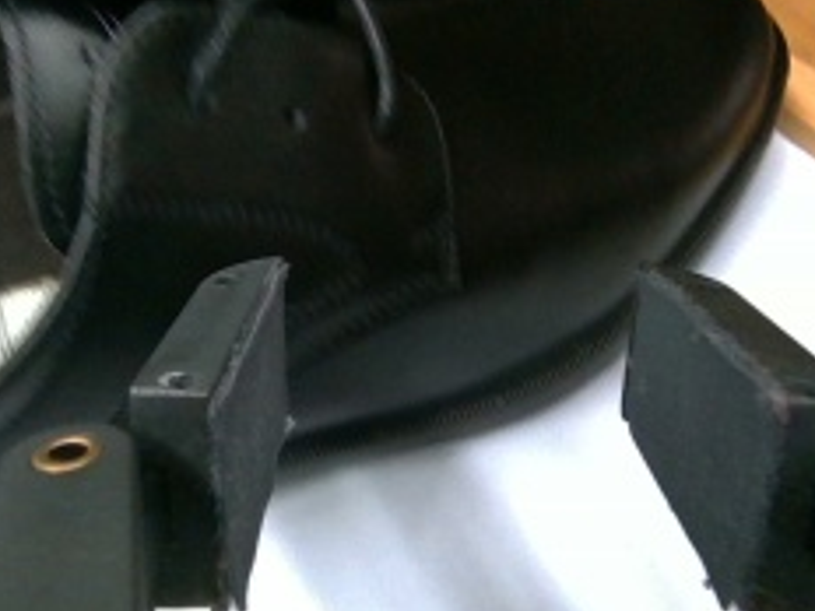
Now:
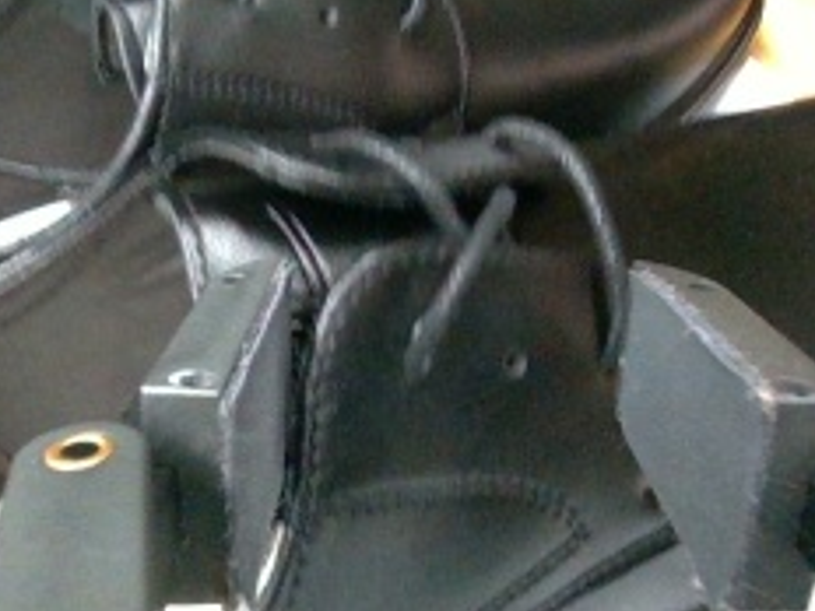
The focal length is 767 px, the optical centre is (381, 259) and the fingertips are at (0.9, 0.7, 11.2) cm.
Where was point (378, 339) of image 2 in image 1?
[163, 71]
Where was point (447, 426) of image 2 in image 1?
[235, 160]
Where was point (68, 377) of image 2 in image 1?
out of view
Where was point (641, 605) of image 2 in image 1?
[433, 366]
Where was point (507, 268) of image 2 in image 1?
[280, 34]
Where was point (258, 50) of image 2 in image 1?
out of view
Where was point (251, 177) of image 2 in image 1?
out of view
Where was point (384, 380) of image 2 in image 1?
[170, 108]
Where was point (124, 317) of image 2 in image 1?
out of view
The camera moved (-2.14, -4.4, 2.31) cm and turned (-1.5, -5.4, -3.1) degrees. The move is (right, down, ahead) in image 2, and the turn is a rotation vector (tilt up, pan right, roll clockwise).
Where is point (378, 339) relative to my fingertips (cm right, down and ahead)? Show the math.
In image 1: (163, 71)
Lens distortion: small
Without the rotation = (163, 71) rotated by (1.5, 5.4, 3.1) degrees = (249, 44)
Shift in y = 44 - 339 = -295 px
Pixels from centre = 44 - 259 = -215 px
Depth = (focal length * move down - pixels from centre * move ahead) / shift = (767 * (-4.4) - (-215) * 2.31) / (-295) = (-3374.8 - (-496.65)) / (-295) = -2878.15 / (-295) = 9.8 cm
Right of the camera = (x - centre x) * depth / focal length = (378 - 381) * 9.8 / 767 = 0.0 cm
Down from the camera = (y - centre y) * depth / focal length = (339 - 259) * 9.8 / 767 = 1.0 cm
From the fingertips = (right, down, depth) - fingertips = (0.0, 1.0, 9.8) - (0.9, 0.7, 11.2) = (-0.9, 0.3, -1.4) cm
Would closing now pinch that exact spot? yes
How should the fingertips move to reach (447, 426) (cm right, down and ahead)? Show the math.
In image 1: (235, 160)
Lens distortion: small
Without the rotation = (235, 160) rotated by (1.5, 5.4, 3.1) degrees = (314, 135)
Shift in y = 135 - 426 = -291 px
Pixels from centre = 135 - 259 = -124 px
Depth = (focal length * move down - pixels from centre * move ahead) / shift = (767 * (-4.4) - (-124) * 2.31) / (-291) = (-3374.8 - (-286.44)) / (-291) = -3088.36 / (-291) = 10.6 cm
Right of the camera = (x - centre x) * depth / focal length = (447 - 381) * 10.6 / 767 = 0.9 cm
Down from the camera = (y - centre y) * depth / focal length = (426 - 259) * 10.6 / 767 = 2.3 cm
From the fingertips = (right, down, depth) - fingertips = (0.9, 2.3, 10.6) - (0.9, 0.7, 11.2) = (0.0, 1.6, -0.6) cm
Would closing now pinch that exact spot? maybe
